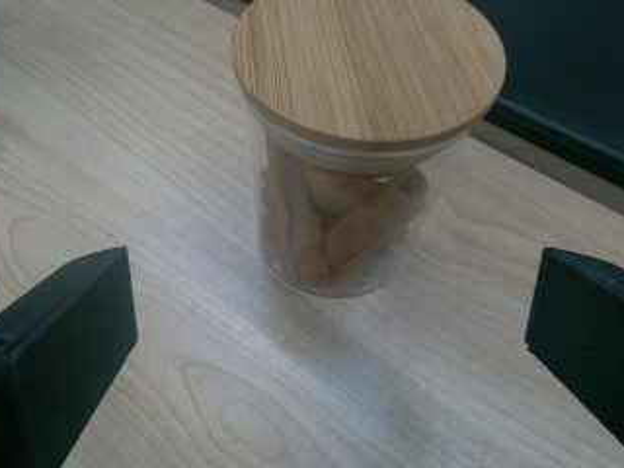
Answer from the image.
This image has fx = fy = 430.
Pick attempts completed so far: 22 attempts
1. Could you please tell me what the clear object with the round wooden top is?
It is a clear jar with a wooden lid.
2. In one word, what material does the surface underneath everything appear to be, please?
Wood
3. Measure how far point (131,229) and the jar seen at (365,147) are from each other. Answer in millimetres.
Around 95 millimetres, point to point.
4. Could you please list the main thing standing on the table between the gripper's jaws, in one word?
Jar
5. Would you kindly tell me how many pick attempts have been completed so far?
22 attempts
